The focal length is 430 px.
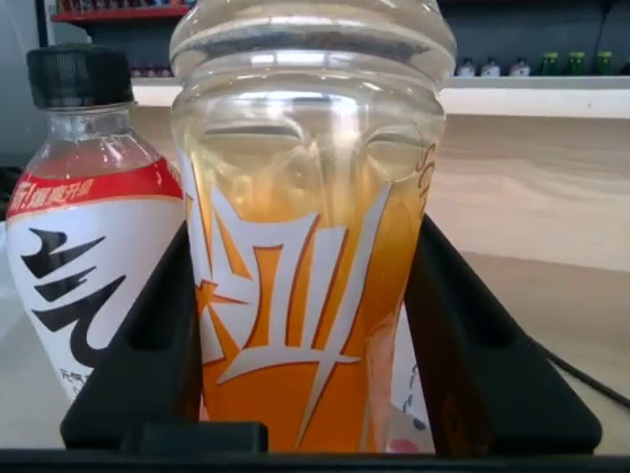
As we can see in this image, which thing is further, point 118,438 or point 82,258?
point 82,258

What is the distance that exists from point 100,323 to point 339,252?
0.09 meters

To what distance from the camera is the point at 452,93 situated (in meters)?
0.32

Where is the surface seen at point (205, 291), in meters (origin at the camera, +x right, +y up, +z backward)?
(-0.022, -0.011, -0.084)

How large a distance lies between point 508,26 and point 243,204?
1.90 meters

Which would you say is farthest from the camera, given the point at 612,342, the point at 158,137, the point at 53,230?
the point at 158,137

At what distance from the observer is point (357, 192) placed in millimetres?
78

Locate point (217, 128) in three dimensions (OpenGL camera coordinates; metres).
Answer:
(-0.017, 0.019, -0.074)

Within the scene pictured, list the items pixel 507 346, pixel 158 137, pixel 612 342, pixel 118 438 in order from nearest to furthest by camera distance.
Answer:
pixel 118 438
pixel 507 346
pixel 612 342
pixel 158 137

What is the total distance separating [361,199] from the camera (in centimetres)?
7.9

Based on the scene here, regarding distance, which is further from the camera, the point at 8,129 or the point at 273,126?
the point at 8,129

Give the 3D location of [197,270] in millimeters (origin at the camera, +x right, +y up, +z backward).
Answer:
(-24, -7, -85)

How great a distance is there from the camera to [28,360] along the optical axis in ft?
0.68

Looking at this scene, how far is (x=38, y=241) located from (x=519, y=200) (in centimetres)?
43.2

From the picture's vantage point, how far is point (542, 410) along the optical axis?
71 millimetres

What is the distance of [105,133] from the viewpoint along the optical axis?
12.8cm

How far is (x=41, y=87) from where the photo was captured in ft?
0.40

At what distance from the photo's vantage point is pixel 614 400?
29.3 cm

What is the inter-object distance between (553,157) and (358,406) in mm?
407

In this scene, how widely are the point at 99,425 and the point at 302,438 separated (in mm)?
43

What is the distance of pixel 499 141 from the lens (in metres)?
0.43

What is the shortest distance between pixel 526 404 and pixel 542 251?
0.43 meters
